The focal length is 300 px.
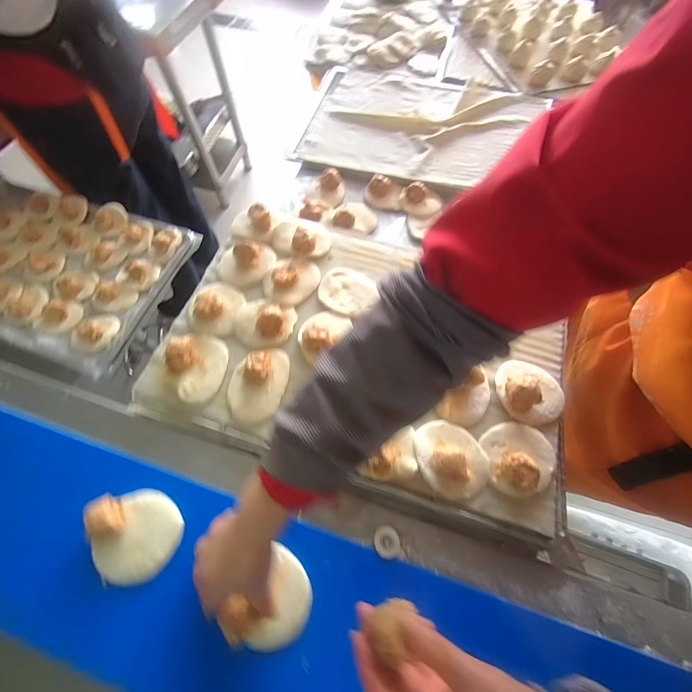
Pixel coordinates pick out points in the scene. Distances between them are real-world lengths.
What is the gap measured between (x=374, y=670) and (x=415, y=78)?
3.874ft

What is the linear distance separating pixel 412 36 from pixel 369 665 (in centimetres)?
137.1

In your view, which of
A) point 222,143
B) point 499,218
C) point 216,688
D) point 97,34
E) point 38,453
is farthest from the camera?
point 222,143

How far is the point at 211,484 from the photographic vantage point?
0.413 m

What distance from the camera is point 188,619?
38.4 cm

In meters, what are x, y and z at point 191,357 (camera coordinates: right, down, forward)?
(-0.229, 0.017, 0.450)

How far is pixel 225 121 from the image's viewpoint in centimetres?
161.8

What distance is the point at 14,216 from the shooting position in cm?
77.7

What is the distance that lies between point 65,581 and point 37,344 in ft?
1.548

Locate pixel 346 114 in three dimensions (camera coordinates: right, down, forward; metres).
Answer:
(0.002, -0.593, 0.777)

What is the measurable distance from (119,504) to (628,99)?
1.837 ft

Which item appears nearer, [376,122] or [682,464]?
[682,464]

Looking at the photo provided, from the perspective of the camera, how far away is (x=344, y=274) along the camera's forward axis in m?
0.523

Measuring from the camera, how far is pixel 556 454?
408 millimetres

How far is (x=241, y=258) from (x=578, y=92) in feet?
3.352

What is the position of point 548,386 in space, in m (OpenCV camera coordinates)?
(0.297, 0.059, 0.444)

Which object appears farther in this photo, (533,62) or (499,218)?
(533,62)

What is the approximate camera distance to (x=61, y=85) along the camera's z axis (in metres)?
0.646

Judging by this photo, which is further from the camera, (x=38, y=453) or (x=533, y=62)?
(x=533, y=62)

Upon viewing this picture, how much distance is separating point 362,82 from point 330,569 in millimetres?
1141

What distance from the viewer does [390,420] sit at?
24.5 cm

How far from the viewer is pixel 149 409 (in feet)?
1.409

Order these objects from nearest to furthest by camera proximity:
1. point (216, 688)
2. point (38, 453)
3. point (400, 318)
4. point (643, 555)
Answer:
point (400, 318)
point (216, 688)
point (38, 453)
point (643, 555)
